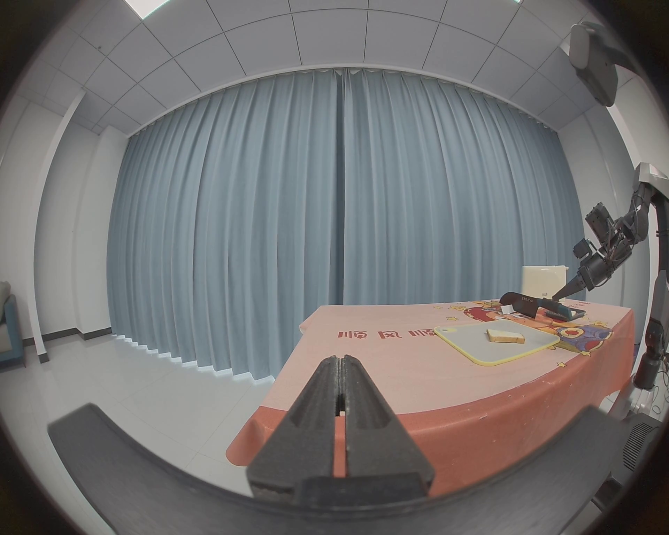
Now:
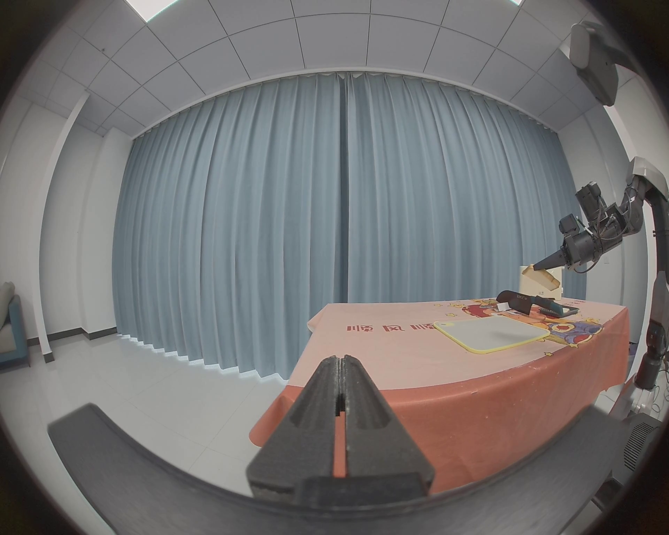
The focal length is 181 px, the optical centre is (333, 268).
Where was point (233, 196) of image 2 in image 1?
[227, 194]
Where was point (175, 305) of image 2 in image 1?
[168, 305]
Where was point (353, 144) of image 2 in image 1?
[350, 140]
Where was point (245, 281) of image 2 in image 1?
[238, 281]
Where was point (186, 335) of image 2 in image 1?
[179, 336]
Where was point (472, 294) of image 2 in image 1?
[472, 294]
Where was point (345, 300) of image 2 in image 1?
[340, 301]
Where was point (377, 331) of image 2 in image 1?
[371, 338]
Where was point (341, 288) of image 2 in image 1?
[337, 288]
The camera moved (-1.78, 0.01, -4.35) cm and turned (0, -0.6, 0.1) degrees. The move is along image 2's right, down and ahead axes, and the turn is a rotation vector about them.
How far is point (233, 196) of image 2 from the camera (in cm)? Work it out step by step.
Match in image 1: (227, 194)
Lens distortion: too large to triangulate
Depth by eye ~ 129.8 cm
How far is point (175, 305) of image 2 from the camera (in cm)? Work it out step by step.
Match in image 1: (168, 305)
Lens distortion: too large to triangulate
Depth by eye ~ 133.0 cm
